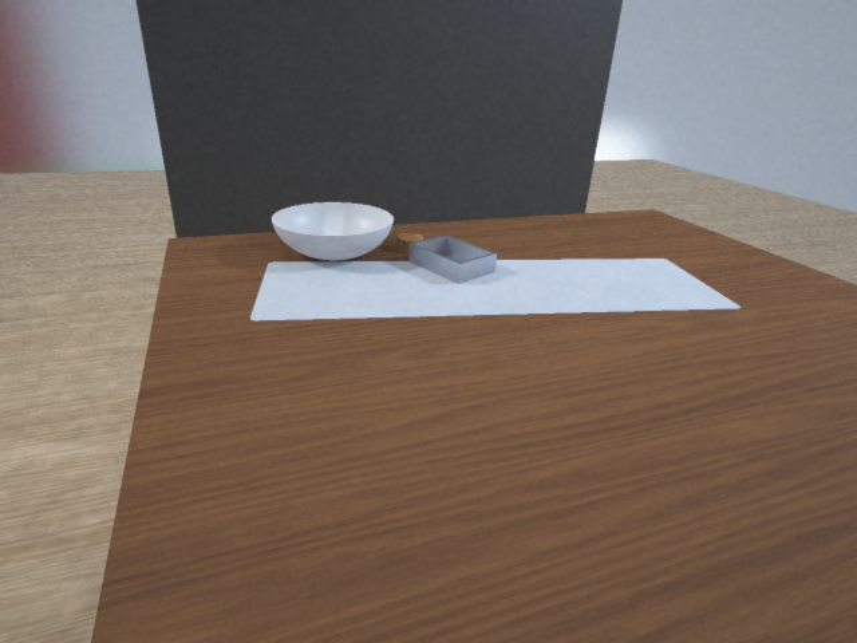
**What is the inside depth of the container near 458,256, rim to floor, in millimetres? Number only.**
26

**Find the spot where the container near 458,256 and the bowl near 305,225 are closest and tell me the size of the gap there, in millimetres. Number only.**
39

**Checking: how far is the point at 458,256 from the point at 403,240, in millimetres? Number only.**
97

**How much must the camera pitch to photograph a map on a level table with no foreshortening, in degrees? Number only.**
63

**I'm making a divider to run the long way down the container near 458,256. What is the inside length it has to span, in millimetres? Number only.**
103

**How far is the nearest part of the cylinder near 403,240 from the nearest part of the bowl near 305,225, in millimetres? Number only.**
22

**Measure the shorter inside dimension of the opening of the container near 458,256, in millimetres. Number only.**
71

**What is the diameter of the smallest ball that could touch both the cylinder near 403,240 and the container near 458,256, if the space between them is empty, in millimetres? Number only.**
27

